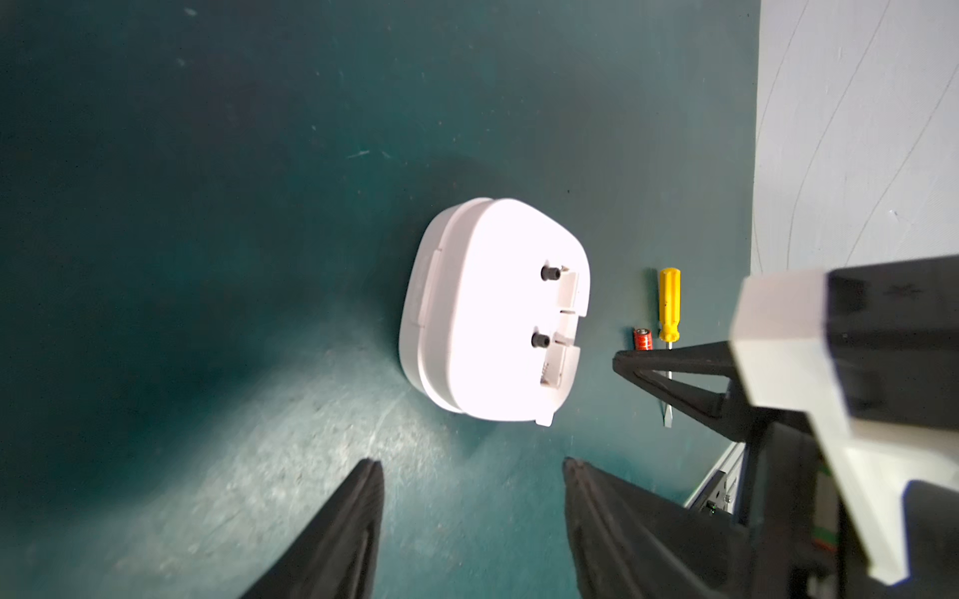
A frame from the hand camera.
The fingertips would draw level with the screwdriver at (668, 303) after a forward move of 8.0 inches.
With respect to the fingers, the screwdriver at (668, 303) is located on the right.
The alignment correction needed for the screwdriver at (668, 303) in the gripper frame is 6.8 inches to the right and 2.3 inches down.
